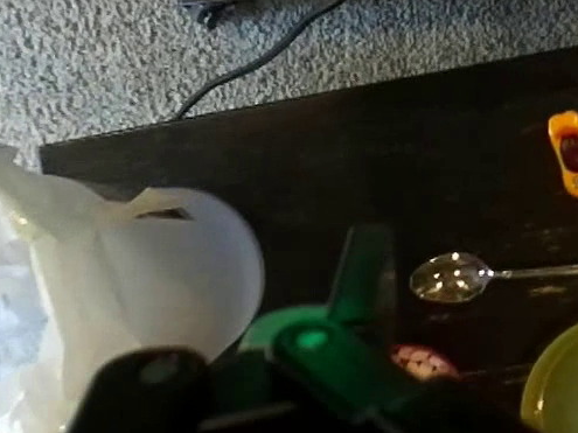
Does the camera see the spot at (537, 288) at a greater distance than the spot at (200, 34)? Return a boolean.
False
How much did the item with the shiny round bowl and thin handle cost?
Can't tell from the photo.
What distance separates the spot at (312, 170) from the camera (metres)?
Approximately 0.779 meters.
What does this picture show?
A gripper is held over a dark wooden surface with several household items on it, beside a grey carpet.
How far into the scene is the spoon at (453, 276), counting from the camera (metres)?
Depth: 0.747 meters.
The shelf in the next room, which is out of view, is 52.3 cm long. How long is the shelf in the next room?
The shelf in the next room is 52.3 cm long.
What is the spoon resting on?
The spoon is on the dark wooden surface.
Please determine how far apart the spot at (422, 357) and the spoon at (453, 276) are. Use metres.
It's about 0.079 meters.
